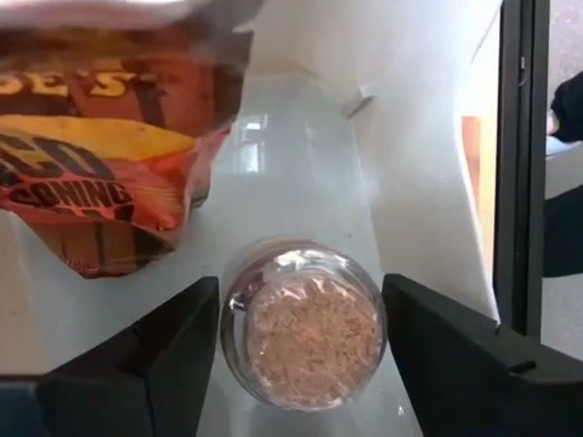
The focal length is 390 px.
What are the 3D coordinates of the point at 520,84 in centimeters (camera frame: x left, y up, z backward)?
(-9.1, 5.4, -16.2)

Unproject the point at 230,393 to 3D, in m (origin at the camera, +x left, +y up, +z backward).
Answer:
(0.022, -0.063, -0.138)

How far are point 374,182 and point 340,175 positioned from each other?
0.042 ft

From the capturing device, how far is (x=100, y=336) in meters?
0.132

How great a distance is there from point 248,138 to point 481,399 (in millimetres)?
106

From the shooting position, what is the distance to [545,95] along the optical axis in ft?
0.536

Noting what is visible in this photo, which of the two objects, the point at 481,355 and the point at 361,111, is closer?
the point at 481,355

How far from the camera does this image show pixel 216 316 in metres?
0.098

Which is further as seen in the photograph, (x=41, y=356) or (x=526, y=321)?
(x=526, y=321)

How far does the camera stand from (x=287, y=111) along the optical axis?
144mm

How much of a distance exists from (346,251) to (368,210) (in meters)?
0.017

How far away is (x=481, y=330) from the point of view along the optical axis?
0.243 feet

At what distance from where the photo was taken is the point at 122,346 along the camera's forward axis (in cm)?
6.4

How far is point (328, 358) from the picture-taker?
8.6cm

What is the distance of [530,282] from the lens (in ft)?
0.528

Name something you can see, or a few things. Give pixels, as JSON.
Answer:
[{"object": "taco seasoning packet", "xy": [56, 158]}, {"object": "white bin", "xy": [415, 158]}]

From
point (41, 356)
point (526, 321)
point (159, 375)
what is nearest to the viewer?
point (159, 375)
